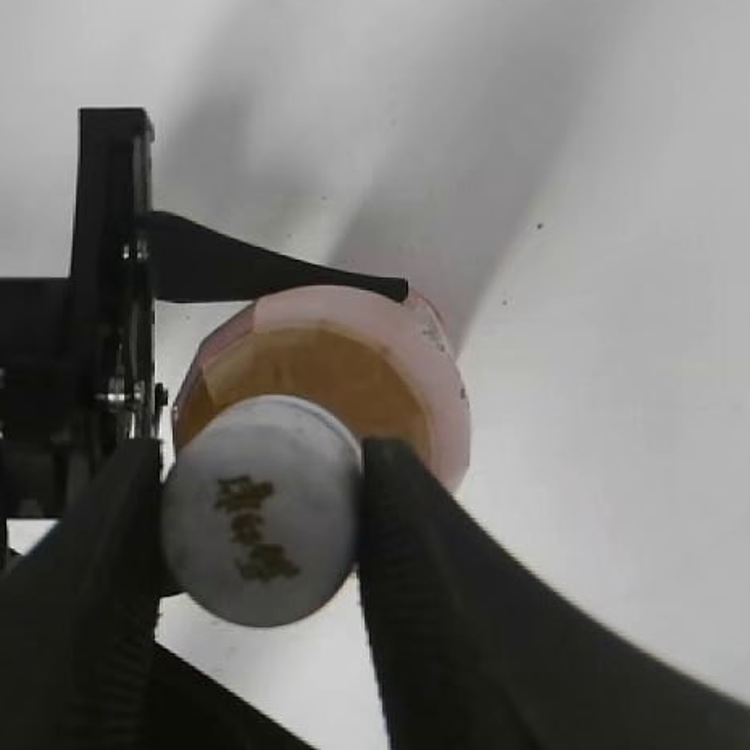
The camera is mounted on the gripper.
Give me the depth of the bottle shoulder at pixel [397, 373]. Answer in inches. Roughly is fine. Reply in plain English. The estimated depth of the bottle shoulder at pixel [397, 373] from the camera is 6in.
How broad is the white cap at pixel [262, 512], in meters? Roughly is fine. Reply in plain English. For the white cap at pixel [262, 512], the width is 0.03m.
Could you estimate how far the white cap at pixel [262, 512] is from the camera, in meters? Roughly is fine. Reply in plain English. Along the camera's viewing axis, the white cap at pixel [262, 512] is 0.11m out.
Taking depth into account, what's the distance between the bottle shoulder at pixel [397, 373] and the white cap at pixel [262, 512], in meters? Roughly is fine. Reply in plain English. Taking depth into account, the bottle shoulder at pixel [397, 373] and the white cap at pixel [262, 512] are 0.05m apart.
